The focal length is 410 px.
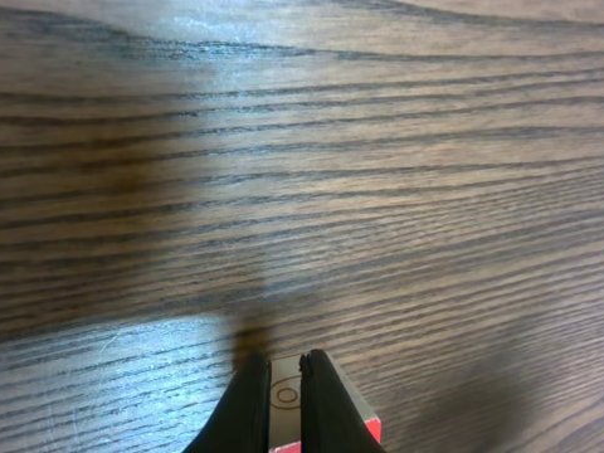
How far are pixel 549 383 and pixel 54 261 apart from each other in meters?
0.189

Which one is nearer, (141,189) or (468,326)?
(141,189)

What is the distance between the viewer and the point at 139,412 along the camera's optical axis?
107 millimetres

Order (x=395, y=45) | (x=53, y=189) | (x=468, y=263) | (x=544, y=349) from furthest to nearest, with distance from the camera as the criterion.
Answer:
(x=544, y=349)
(x=468, y=263)
(x=395, y=45)
(x=53, y=189)

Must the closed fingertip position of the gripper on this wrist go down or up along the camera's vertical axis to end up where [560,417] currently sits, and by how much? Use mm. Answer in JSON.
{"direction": "down", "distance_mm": 50}

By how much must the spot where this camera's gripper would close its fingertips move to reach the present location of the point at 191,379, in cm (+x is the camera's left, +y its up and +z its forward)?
(2.4, -0.8, 1.6)

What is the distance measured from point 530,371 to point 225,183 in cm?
14.6

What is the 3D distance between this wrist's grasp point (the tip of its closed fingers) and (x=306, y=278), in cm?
2.9

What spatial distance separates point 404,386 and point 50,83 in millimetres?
136

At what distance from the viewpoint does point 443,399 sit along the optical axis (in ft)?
0.498

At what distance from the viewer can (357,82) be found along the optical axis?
0.105 metres

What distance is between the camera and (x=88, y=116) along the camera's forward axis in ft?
0.276

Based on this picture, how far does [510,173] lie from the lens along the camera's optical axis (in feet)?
0.436

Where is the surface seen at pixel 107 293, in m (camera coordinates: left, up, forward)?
(0.047, -0.016, 0.096)

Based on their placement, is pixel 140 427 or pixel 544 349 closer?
pixel 140 427

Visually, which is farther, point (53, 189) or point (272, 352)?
point (272, 352)

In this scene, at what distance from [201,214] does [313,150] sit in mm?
33

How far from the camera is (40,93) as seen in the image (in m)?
0.080

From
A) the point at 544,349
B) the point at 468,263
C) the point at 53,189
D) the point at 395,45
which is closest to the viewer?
the point at 53,189

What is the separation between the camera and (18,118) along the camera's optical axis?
0.079m

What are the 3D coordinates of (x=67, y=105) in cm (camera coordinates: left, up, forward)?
(4.9, 2.5, 8.2)

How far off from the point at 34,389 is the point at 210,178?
0.220ft

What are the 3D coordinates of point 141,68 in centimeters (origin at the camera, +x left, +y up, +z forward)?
(3.4, 3.4, 8.6)

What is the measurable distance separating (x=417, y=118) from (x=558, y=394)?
143 millimetres

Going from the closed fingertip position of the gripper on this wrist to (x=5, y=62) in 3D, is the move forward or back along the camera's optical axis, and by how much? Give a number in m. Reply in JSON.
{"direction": "back", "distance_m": 0.019}

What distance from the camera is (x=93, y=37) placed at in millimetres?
81

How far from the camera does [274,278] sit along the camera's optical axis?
0.366 ft
